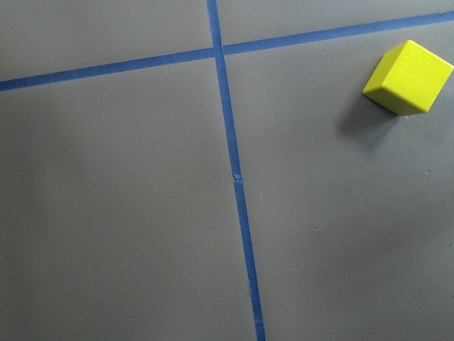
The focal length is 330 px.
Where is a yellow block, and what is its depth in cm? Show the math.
Location: (407, 81)
Edges: (379, 62), (436, 97)
Size in pixels = sqrt((436 - 379)^2 + (97 - 62)^2) = 67 px
True size ≈ 6.5 cm
Distance = focal length * true size / size in pixels = 330 * 6.5 / 67 = 32.0 cm
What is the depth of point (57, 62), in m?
0.34
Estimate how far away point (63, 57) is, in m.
0.34
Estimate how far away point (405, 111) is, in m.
0.32
